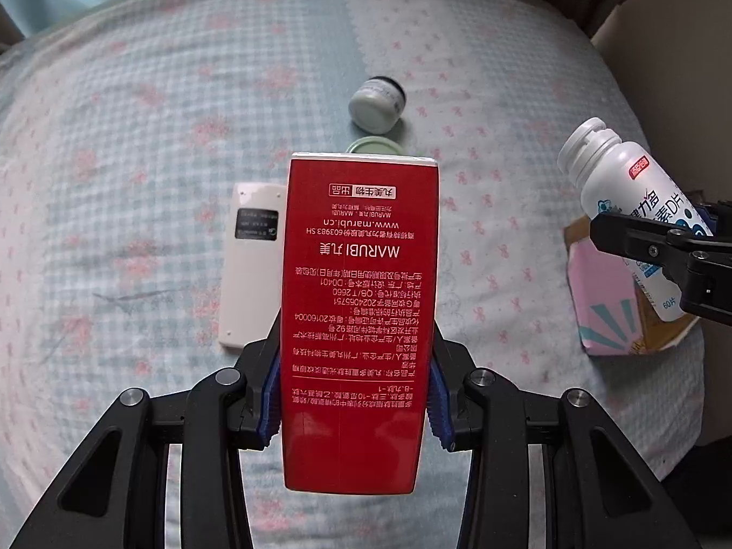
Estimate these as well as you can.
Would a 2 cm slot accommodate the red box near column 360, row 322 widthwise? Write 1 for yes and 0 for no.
0
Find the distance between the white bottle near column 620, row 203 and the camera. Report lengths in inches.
4.7 in
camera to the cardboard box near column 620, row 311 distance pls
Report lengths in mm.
266 mm
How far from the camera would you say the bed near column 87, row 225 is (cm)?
27.8 cm
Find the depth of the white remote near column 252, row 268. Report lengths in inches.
11.2 in
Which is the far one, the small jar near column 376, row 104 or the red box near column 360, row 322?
the small jar
